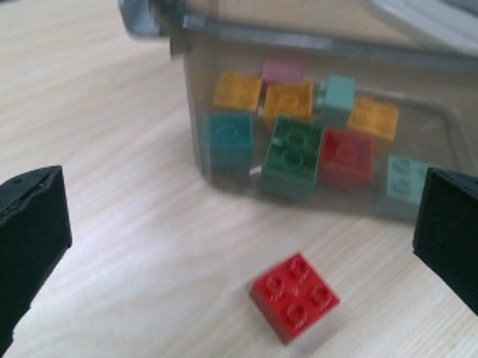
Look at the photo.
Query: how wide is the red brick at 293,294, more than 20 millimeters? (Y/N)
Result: Y.
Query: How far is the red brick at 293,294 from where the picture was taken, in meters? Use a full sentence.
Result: The camera sees the red brick at 293,294 at a depth of 0.178 meters.
